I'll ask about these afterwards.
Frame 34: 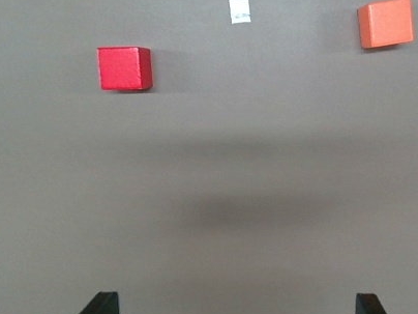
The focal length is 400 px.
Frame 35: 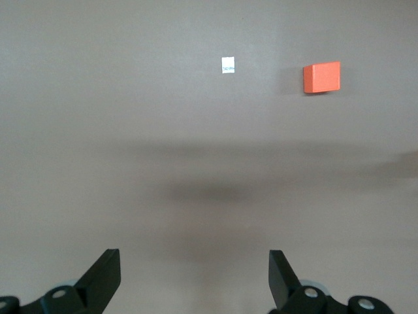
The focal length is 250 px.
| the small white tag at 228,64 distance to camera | 0.485 m |
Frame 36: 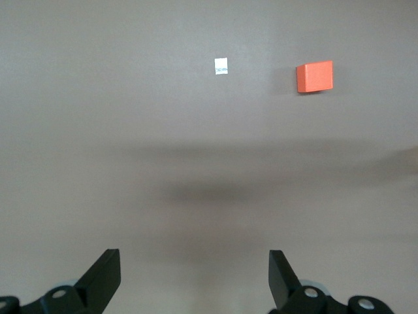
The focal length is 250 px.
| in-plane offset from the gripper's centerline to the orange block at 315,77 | right 0.196 m; up 0.183 m |
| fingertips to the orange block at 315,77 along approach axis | 0.303 m |
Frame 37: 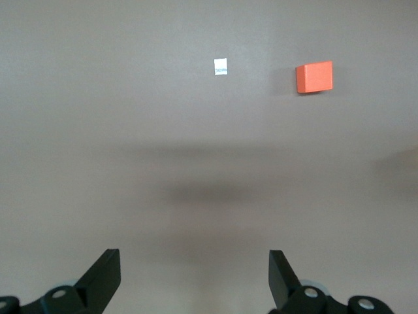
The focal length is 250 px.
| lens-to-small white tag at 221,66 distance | 0.487 m |
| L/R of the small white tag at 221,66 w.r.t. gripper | right |
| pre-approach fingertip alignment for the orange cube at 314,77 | right 0.194 m; up 0.183 m |
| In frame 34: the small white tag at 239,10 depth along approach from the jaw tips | 0.347 m |
